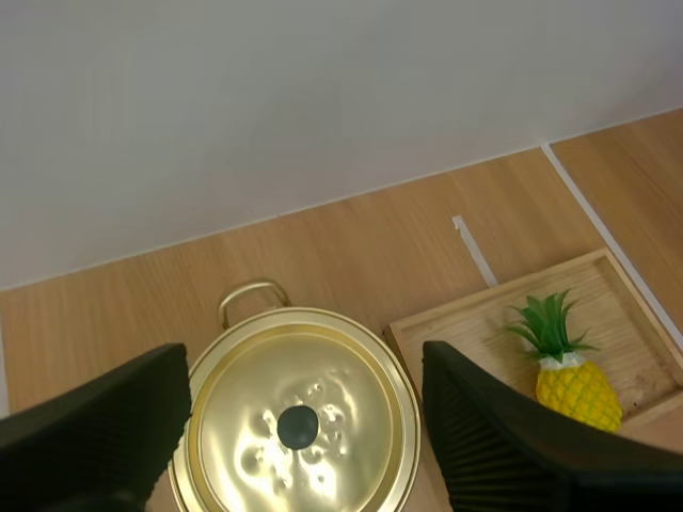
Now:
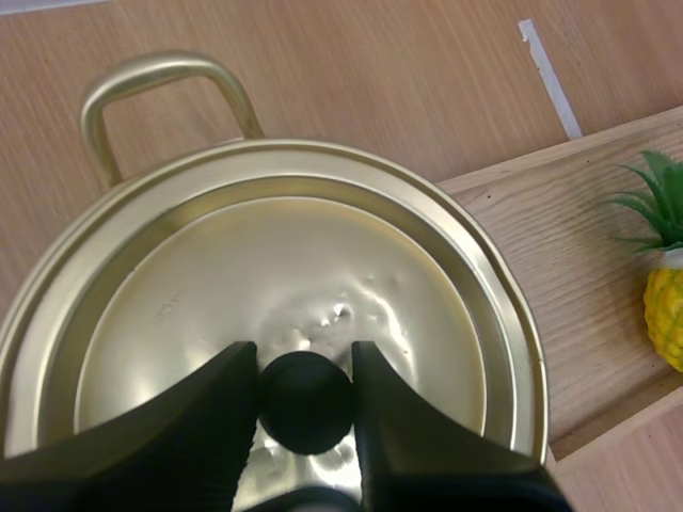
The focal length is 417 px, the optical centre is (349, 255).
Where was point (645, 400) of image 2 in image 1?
hidden
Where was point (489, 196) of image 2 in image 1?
[430, 328]
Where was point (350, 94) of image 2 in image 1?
[346, 271]
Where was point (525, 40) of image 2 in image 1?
[457, 228]
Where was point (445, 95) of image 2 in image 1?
[404, 267]
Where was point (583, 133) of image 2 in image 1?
[498, 283]
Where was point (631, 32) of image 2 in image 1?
[531, 215]
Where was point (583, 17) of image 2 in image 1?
[496, 209]
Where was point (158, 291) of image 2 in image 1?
[244, 382]
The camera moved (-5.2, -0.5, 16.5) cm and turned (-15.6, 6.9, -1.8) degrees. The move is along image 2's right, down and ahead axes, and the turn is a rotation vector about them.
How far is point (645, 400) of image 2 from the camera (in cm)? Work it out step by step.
Match in image 1: hidden, so can't triangulate
Depth by eye ≈ 23.0 cm
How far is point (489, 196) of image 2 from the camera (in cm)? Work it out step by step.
Match in image 1: (430, 328)
Lens distortion: small
With the camera's turn undone = (430, 328) rotated by (15.6, -6.9, 1.8) degrees = (377, 215)
Shift in x = 377 - 489 = -112 px
Pixels from centre = 377 - 349 = 28 px
Depth = (focal length * move right - pixels from centre * move ahead) / shift = (417 * (-5.2) - 28 * 16.5) / (-112) = (-2168.4 - 462) / (-112) = -2630.4 / (-112) = 23.5 cm
